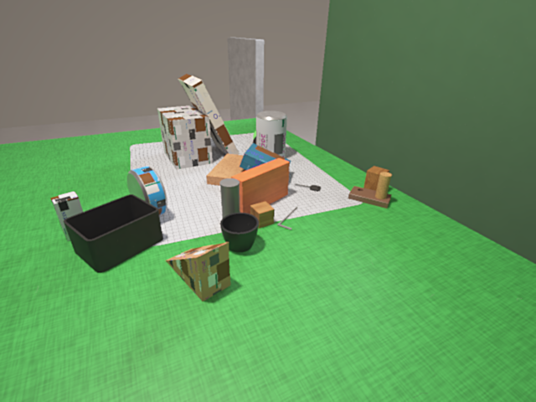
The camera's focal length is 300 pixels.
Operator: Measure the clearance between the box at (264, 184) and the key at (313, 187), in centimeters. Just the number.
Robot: 4.3
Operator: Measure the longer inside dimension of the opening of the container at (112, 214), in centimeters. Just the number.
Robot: 9.8
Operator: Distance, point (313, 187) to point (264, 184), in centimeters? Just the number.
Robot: 13.7
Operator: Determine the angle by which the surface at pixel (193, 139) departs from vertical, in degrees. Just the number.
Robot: 0
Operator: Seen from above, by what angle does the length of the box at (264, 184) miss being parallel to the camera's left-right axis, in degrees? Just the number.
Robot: 47
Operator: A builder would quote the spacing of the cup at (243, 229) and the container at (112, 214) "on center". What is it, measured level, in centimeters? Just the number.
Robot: 17.9
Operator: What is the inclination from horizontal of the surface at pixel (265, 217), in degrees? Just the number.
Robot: 90
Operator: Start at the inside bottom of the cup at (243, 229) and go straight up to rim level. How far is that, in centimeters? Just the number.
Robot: 3.8
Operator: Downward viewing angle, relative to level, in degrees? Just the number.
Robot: 29
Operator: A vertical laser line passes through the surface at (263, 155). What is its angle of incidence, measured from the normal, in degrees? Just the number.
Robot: 20
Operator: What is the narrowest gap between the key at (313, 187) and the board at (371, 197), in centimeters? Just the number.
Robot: 5.9
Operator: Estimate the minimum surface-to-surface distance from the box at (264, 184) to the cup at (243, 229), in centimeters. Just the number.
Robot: 4.6
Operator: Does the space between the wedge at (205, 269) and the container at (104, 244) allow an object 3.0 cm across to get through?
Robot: Yep
